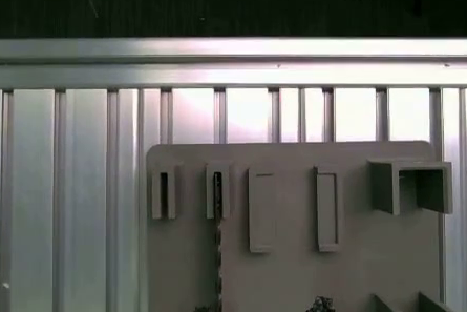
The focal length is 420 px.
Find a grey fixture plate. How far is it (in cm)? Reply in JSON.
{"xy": [306, 230], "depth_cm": 29.6}
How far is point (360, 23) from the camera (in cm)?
108.9
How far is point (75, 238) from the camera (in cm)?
30.3
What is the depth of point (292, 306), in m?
0.295
